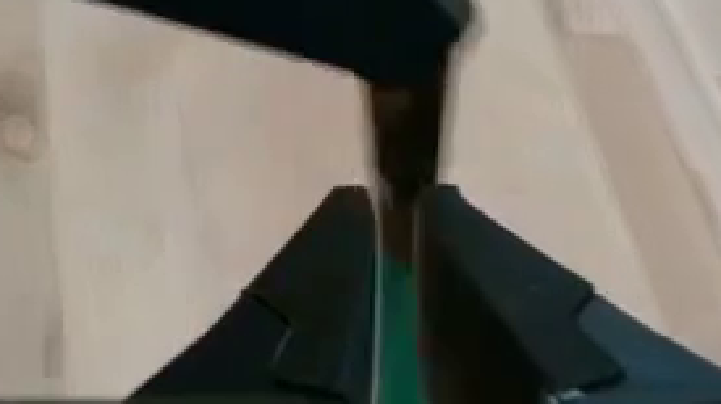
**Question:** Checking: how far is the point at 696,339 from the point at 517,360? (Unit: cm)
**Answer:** About 32.8 centimetres

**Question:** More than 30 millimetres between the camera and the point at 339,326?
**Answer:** Yes

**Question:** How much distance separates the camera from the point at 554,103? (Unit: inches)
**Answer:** About 15.8 inches

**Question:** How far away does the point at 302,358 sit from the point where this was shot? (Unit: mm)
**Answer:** About 67 millimetres

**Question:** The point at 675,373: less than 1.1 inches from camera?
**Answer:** No

